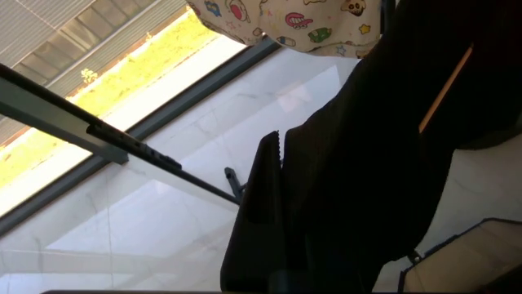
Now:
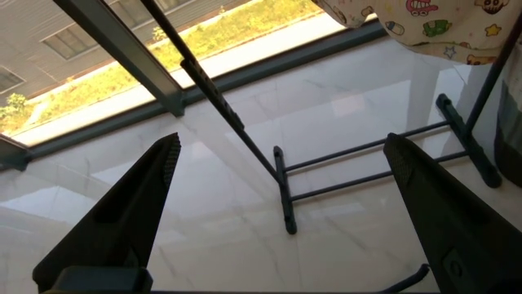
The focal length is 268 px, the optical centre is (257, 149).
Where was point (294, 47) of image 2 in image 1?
[219, 65]
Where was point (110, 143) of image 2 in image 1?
[57, 211]
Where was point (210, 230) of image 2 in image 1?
[184, 271]
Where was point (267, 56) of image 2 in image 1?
[196, 80]
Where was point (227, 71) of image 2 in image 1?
[160, 105]
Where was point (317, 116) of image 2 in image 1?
[258, 126]
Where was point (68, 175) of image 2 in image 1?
[17, 261]
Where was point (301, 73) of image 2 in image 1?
[232, 89]
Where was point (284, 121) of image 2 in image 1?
[228, 139]
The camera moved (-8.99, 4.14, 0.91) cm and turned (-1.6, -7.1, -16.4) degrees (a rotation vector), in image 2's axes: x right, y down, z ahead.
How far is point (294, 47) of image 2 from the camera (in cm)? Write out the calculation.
Same point in image 1: (219, 65)
Lens distortion: small
Without the rotation = (219, 65) rotated by (1.6, 7.1, 16.4) degrees = (278, 55)
Shift in x = 278 - 294 = -16 px
Pixels from centre = 278 - 257 = 21 px
Depth = (focal length * move right - pixels from centre * move ahead) / shift = (268 * (-8.99) - 21 * 0.91) / (-16) = (-2409.32 - 19.11) / (-16) = -2428.43 / (-16) = 151.8 cm
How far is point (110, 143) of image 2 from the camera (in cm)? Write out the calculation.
Same point in image 1: (57, 211)
Lens distortion: small
Without the rotation = (57, 211) rotated by (1.6, 7.1, 16.4) degrees = (97, 149)
Shift in x = 97 - 110 = -13 px
Pixels from centre = 97 - 257 = -160 px
Depth = (focal length * move right - pixels from centre * move ahead) / shift = (268 * (-8.99) - (-160) * 0.91) / (-13) = (-2409.32 - (-145.6)) / (-13) = -2263.72 / (-13) = 174.1 cm
